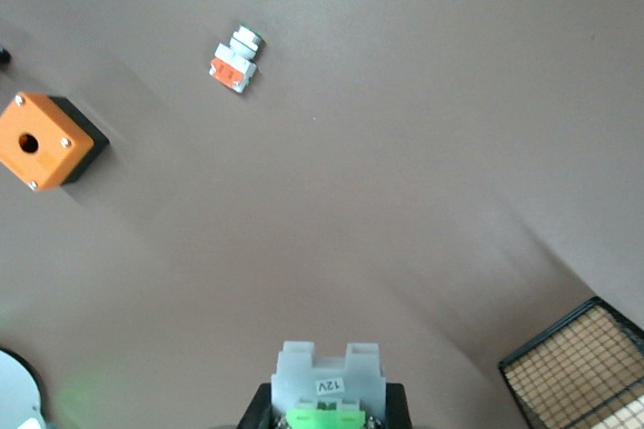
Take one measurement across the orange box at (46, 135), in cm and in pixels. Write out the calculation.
True size ≈ 9.8 cm
Edges: (13, 172), (74, 106)
Apparent size = √((74 − 13)² + (172 − 106)²) = 90 px
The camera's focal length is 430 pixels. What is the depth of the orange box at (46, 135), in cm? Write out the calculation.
Distance = focal length × true size / apparent size = 430 × 9.8 / 90 = 46.8 cm
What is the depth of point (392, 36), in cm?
46.4
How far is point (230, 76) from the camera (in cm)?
45.5
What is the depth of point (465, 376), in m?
0.588
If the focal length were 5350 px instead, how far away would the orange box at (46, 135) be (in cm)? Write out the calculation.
Distance = focal length × true size / apparent size = 5350 × 9.8 / 90 = 582.6 cm
